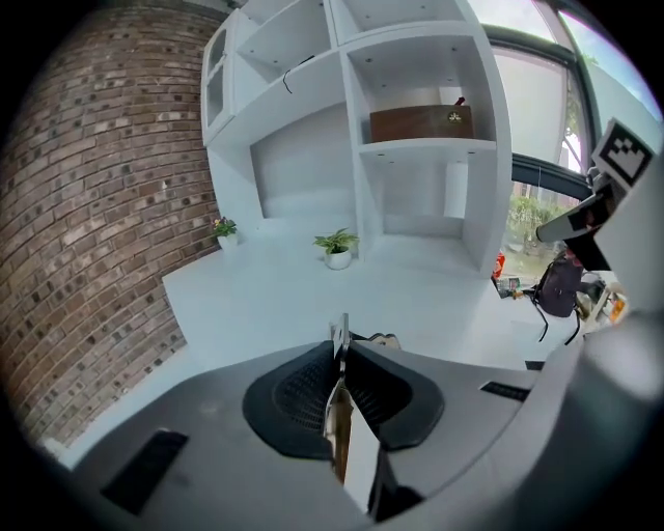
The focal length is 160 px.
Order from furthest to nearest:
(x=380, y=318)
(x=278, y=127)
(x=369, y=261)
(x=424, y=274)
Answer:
(x=278, y=127) > (x=369, y=261) > (x=424, y=274) > (x=380, y=318)

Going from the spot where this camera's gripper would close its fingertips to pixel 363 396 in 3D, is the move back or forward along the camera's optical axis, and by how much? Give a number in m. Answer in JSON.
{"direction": "back", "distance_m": 0.028}

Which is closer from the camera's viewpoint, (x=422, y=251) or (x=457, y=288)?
(x=457, y=288)

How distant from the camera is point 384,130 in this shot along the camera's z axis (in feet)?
0.792

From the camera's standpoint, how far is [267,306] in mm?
260

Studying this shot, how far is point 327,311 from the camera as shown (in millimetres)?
234

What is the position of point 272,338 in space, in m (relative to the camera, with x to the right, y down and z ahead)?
(-0.087, 0.101, 0.195)

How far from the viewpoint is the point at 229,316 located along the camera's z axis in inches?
9.43

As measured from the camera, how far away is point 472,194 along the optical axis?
1.006 ft

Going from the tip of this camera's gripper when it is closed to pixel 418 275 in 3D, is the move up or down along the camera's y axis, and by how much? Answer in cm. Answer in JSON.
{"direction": "up", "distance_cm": 3.3}

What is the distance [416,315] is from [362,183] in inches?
10.72

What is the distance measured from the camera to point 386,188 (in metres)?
0.538

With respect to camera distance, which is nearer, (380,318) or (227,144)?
(380,318)

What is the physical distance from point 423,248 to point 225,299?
0.497 meters

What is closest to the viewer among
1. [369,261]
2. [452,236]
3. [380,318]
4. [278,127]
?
[380,318]

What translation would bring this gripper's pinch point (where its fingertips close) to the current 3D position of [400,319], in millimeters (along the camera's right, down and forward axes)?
(82, 23, 91)

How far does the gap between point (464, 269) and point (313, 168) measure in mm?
688

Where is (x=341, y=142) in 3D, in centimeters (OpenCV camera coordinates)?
(2.5, -49.9, 54.3)

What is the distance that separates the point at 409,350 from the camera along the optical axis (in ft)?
0.518

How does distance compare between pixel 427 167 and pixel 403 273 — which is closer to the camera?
pixel 403 273

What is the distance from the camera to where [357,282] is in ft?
0.977

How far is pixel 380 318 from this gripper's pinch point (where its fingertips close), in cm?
11.5

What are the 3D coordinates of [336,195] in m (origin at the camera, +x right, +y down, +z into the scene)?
(0.004, -0.308, 0.661)

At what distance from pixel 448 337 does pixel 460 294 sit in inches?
4.03

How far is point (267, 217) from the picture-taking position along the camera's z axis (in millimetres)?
898

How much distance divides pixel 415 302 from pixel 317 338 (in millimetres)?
157

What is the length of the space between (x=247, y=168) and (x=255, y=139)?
6.24 inches
